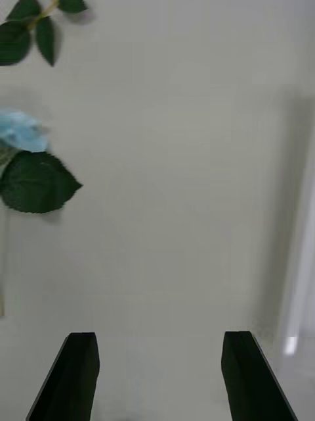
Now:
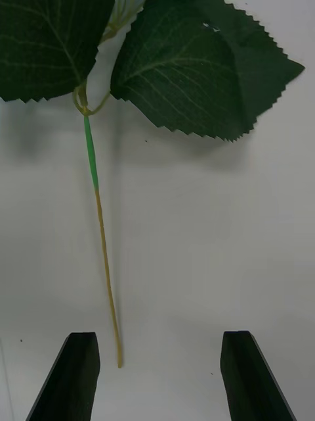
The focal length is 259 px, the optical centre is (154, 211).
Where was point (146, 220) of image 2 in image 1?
[19, 241]
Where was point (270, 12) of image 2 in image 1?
[70, 160]
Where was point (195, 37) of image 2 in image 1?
[32, 170]
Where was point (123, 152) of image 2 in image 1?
[11, 208]
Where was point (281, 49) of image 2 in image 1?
[73, 176]
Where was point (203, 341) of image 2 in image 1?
[41, 308]
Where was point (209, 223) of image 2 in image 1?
[45, 247]
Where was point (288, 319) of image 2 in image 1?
[78, 301]
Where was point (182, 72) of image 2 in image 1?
[22, 184]
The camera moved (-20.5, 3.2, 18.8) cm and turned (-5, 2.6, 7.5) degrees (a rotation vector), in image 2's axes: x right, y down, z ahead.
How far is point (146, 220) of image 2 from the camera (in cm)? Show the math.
Match in image 1: (19, 241)
Lens distortion: small
With the camera's turn undone = (19, 241) rotated by (5, -2.6, -7.5) degrees = (9, 237)
Parallax in x = 9 - 146 = -137 px
Pixels from centre = 9 - 154 = -145 px
Depth = (focal length * move right - pixels from centre * move ahead) / parallax = (259 * (-20.5) - (-145) * 18.8) / (-137) = (-5309.5 - (-2726)) / (-137) = -2583.5 / (-137) = 18.9 cm
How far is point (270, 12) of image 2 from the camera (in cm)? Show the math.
Match in image 1: (70, 160)
Lens distortion: small
With the camera's turn undone = (70, 160) rotated by (5, -2.6, -7.5) degrees = (47, 148)
Parallax in x = 47 - 270 = -223 px
Pixels from centre = 47 - 154 = -107 px
Depth = (focal length * move right - pixels from centre * move ahead) / parallax = (259 * (-20.5) - (-107) * 18.8) / (-223) = (-5309.5 - (-2011.6)) / (-223) = -3297.9 / (-223) = 14.8 cm
